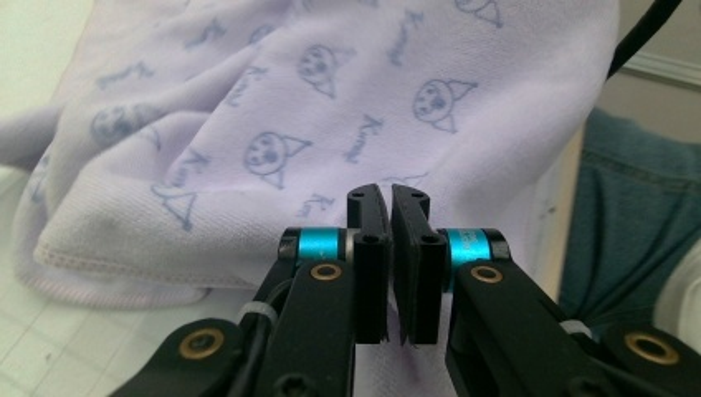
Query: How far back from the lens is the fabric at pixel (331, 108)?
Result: About 158 millimeters
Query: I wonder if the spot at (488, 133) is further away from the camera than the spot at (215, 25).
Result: No
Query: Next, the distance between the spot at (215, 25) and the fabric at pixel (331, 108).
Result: About 87 millimeters
